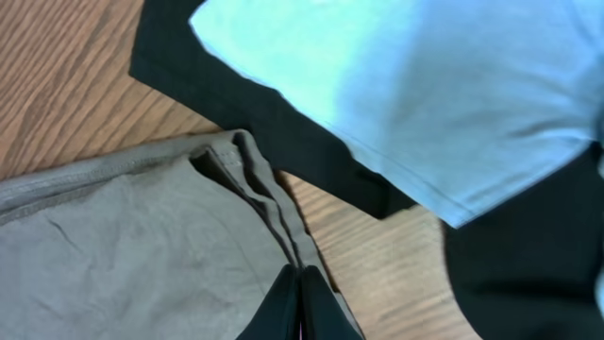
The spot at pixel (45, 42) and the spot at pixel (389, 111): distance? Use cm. 23.1 centimeters.
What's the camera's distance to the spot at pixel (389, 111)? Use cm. 16.3 centimeters.
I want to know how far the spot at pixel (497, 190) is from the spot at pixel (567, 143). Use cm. 3.9 centimeters.
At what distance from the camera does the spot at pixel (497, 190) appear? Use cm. 17.2 centimeters.
